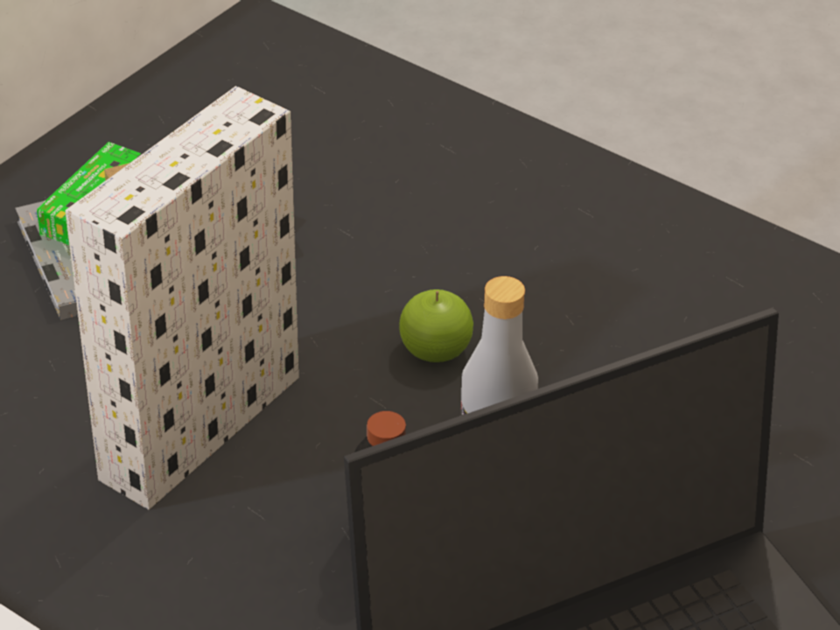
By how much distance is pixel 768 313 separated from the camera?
163.2 cm

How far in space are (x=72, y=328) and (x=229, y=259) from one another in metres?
0.28

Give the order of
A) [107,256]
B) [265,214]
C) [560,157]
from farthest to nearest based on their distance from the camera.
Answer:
1. [560,157]
2. [265,214]
3. [107,256]

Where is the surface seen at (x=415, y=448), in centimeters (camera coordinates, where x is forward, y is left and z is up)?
(153.3, 0.3, -9.4)

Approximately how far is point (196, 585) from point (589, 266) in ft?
1.71

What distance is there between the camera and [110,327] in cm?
166.6

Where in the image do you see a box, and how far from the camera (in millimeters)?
(187, 293), 1696 millimeters

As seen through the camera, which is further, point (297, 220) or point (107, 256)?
point (297, 220)

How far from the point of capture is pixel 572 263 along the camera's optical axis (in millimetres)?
2026

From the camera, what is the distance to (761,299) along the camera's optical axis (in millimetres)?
1992

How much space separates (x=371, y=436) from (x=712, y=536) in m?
0.29

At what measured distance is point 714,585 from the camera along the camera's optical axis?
1.72 metres

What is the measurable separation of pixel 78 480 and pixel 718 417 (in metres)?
0.54

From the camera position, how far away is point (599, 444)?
161.8 centimetres

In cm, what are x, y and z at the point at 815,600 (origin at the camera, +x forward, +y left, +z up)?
(170.7, -31.2, -22.5)

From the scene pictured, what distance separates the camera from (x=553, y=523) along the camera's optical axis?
1.64m

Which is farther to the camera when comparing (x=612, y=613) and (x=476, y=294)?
(x=476, y=294)

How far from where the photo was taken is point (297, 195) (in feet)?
6.88
